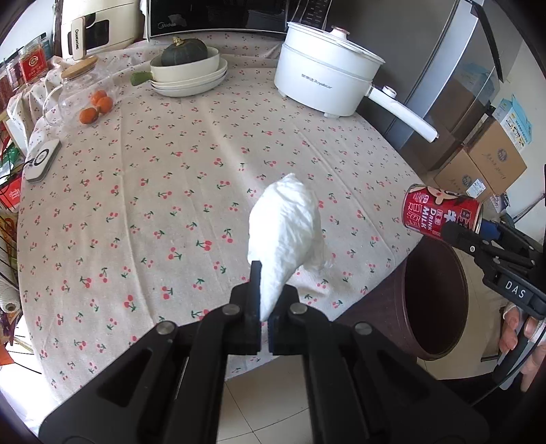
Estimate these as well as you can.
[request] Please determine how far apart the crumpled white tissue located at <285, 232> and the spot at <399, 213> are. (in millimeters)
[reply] 287 mm
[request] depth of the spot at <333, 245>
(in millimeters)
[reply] 233 mm
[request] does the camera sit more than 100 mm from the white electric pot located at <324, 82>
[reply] yes
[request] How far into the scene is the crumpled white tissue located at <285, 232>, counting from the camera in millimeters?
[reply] 97 mm
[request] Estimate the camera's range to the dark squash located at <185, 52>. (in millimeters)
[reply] 295 mm
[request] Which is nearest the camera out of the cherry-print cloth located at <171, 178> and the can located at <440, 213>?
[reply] the can
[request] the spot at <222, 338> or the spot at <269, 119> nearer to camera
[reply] the spot at <222, 338>
